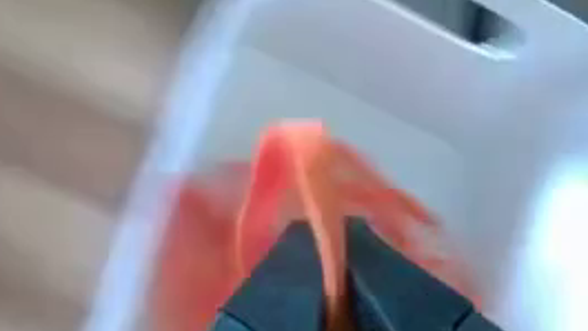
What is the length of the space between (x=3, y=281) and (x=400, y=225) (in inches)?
5.34

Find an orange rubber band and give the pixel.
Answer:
(291,181)

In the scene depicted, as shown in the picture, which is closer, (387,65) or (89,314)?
(89,314)

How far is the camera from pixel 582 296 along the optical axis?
0.749 feet

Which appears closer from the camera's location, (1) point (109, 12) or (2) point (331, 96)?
(1) point (109, 12)

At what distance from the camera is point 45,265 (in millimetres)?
214

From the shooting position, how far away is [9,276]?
209 mm

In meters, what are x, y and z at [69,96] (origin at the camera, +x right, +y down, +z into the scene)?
(-0.075, -0.023, 0.235)

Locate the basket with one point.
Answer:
[562,238]

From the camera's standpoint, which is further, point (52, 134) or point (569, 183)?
point (569, 183)

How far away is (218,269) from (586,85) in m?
0.139

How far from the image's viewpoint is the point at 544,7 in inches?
9.28

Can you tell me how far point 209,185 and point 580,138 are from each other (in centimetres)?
12.9

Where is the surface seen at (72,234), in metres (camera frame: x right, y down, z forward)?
(-0.069, 0.021, 0.220)

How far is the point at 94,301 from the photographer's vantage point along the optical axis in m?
0.217

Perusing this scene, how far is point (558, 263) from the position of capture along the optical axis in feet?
0.797

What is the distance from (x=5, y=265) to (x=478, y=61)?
170 millimetres

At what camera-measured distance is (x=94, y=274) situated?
0.220 meters

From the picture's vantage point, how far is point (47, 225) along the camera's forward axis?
218 millimetres
